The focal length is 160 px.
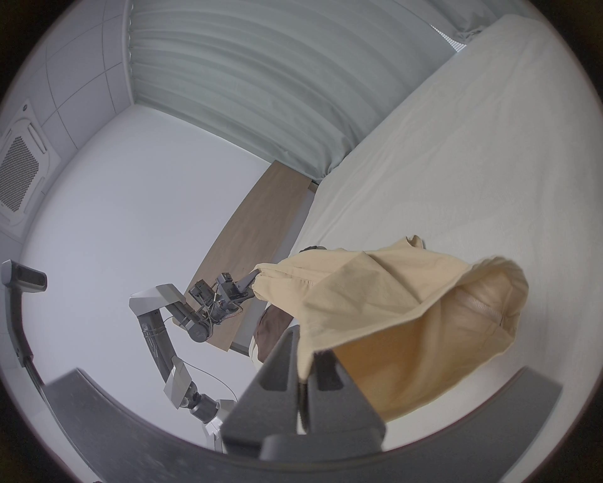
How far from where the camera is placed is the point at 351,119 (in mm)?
899

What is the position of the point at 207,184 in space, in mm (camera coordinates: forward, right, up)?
(1153, -752, 462)

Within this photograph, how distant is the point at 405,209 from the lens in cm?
33.3

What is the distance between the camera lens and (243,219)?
3.659 ft

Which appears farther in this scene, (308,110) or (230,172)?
(230,172)

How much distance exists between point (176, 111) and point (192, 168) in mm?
762

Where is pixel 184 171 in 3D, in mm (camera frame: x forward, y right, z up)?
(1107, -966, 585)

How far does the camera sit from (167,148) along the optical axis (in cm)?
109.3

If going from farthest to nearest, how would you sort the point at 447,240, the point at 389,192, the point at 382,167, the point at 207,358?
the point at 207,358
the point at 382,167
the point at 389,192
the point at 447,240

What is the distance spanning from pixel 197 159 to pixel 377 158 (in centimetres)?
140.0

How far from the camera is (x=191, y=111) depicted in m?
1.080

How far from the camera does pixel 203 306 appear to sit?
0.403m

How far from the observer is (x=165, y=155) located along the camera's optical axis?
107.5 cm

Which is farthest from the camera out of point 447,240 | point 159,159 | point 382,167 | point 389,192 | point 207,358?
point 159,159

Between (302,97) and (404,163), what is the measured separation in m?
0.905

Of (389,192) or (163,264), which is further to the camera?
(163,264)

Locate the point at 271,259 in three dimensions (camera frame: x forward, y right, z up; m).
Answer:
(1.099, -0.201, -0.123)

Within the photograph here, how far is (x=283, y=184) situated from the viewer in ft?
4.362

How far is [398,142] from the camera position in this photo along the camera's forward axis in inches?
19.71

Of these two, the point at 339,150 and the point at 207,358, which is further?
the point at 339,150

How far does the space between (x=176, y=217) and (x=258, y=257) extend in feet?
2.246

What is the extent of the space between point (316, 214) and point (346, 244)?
1.775 ft

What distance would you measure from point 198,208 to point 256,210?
43.8 centimetres
